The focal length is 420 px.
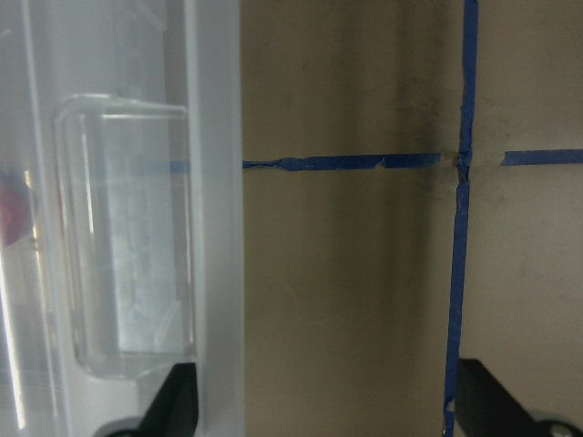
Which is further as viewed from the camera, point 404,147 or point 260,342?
point 260,342

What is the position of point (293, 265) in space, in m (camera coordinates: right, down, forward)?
(-0.002, 0.038, 0.320)

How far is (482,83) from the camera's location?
0.295m

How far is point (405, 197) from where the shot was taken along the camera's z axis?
31.0cm

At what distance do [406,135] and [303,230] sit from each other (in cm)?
10.2

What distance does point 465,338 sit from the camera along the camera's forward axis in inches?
13.12

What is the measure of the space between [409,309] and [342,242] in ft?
0.247

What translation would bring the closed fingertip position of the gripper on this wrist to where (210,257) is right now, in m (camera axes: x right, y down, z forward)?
(-0.047, -0.042, 0.019)

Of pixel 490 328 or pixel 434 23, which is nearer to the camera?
pixel 434 23

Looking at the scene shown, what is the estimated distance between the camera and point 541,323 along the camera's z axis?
13.05 inches

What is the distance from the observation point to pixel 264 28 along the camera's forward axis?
0.287 metres

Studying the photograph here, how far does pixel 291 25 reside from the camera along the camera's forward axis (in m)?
0.286

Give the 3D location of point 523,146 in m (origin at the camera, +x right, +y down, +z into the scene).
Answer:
(0.164, -0.050, 0.304)

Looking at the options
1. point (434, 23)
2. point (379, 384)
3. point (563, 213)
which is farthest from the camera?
point (379, 384)

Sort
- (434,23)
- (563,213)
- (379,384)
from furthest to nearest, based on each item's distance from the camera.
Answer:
1. (379,384)
2. (563,213)
3. (434,23)

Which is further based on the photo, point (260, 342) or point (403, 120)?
point (260, 342)

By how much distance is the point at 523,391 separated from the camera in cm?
34.3

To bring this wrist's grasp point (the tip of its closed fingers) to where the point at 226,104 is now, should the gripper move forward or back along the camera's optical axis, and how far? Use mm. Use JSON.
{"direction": "forward", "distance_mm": 40}

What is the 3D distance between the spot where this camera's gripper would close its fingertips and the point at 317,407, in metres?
0.208

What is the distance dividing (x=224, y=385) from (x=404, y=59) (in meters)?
0.237

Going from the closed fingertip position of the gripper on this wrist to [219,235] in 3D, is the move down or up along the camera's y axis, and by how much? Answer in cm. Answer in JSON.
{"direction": "up", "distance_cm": 5.2}

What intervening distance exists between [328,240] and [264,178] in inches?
2.61

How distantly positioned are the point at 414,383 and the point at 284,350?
11.0cm

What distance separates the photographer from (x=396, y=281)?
0.323 m

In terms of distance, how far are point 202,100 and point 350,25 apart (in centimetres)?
15.0

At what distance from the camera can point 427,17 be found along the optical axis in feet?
0.938

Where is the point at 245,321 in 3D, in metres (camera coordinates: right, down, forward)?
(-0.040, 0.083, 0.328)
